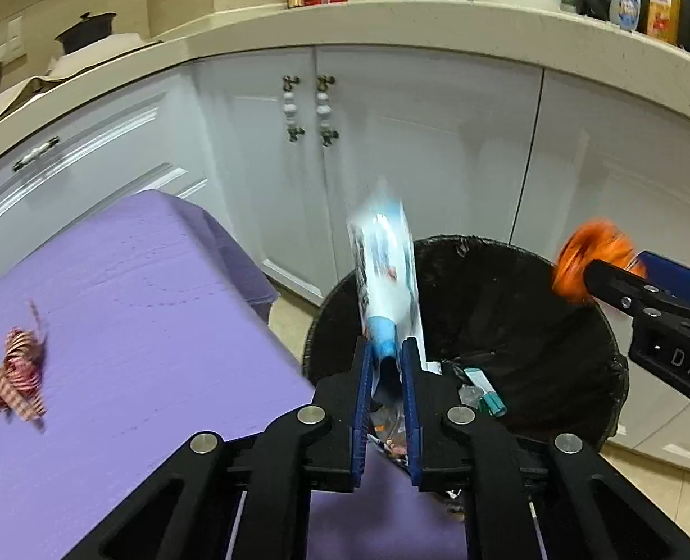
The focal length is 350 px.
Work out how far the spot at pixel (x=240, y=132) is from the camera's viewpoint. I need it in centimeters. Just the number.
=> 69.1
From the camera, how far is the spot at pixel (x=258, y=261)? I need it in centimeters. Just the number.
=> 102.0
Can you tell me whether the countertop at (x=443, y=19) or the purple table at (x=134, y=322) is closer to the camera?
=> purple table
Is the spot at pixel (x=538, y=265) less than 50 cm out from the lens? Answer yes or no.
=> Yes
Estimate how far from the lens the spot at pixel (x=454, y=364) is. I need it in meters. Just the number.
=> 0.427
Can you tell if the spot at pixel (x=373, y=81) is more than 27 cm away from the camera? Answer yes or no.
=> Yes
